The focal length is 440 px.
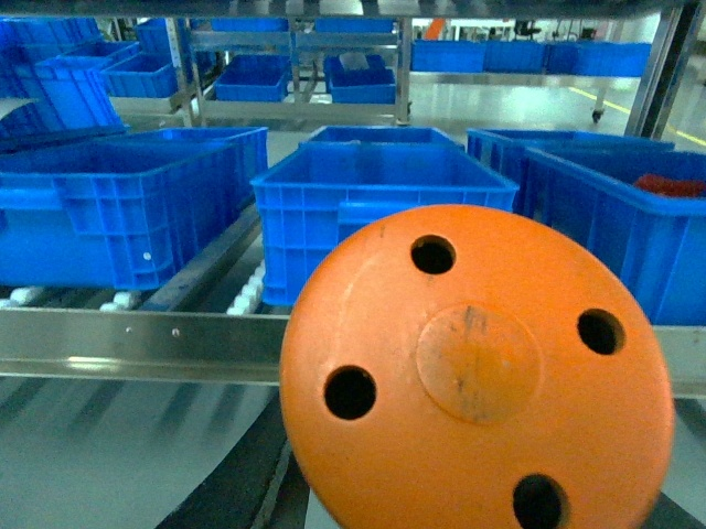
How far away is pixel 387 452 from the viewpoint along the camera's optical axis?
0.070 meters

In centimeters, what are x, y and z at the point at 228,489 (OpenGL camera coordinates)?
(-2.1, -3.4, -7.0)

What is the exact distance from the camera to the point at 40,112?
102.2cm

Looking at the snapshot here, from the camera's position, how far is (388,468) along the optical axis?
69mm

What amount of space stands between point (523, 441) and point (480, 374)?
12 mm

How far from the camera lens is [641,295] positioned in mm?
533

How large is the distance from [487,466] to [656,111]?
1.350 meters

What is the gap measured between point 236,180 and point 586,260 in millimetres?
1037

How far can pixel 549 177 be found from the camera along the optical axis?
0.782 meters

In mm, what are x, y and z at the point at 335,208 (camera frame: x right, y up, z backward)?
(-30, 77, -521)

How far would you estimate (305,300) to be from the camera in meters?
0.084

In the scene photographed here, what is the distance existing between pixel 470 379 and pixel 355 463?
0.022 meters

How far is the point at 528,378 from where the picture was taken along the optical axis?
0.072 meters

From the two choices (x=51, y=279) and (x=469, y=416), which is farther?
(x=51, y=279)

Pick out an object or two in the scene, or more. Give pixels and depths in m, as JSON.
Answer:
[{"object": "orange cap", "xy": [473, 375], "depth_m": 0.071}]

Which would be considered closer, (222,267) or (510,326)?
(510,326)

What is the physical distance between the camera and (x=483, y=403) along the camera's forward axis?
0.071 m

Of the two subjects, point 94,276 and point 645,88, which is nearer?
point 94,276
